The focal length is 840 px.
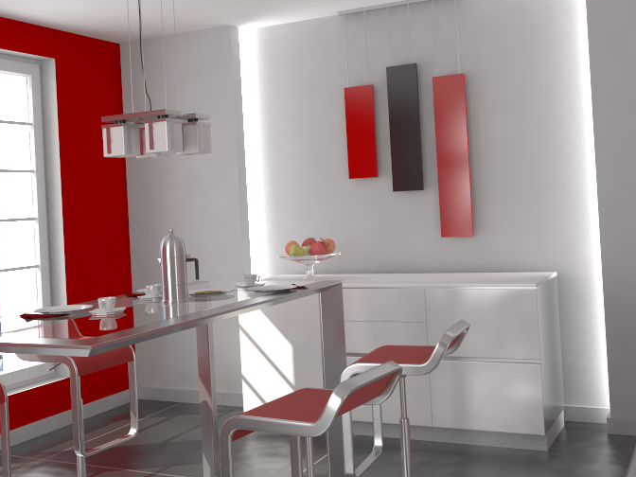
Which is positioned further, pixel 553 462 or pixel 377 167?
pixel 377 167

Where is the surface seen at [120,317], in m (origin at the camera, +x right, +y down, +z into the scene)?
(-0.68, 0.27, 2.87)

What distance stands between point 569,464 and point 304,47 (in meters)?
3.08

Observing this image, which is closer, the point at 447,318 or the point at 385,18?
the point at 447,318

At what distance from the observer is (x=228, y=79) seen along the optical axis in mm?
5669

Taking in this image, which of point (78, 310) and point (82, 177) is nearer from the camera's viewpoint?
point (78, 310)

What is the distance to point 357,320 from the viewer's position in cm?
486

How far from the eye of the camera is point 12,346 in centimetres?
242

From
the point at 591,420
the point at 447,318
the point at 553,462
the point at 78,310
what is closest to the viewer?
the point at 78,310

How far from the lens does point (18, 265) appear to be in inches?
208

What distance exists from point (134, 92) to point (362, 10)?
5.89 feet

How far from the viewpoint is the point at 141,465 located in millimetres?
4551

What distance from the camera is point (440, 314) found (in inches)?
183

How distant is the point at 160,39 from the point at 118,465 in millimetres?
2955

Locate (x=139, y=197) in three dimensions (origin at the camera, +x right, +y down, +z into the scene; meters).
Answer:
(-1.30, -0.30, 6.05)

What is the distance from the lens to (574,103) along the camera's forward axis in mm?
4920

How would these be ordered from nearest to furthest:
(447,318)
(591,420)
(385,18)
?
(447,318) < (591,420) < (385,18)

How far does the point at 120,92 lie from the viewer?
604 cm

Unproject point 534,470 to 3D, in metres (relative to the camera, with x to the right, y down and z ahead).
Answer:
(1.05, 1.12, 4.19)

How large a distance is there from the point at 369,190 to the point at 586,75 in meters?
1.51

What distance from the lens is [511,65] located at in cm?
506

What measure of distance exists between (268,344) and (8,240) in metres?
1.76

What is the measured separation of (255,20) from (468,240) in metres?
2.02
